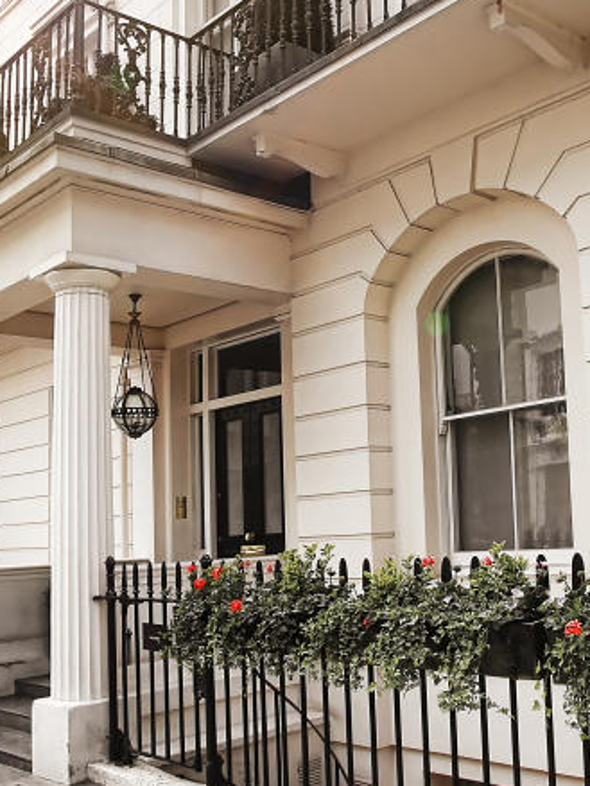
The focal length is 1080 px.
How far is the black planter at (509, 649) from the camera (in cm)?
444.5
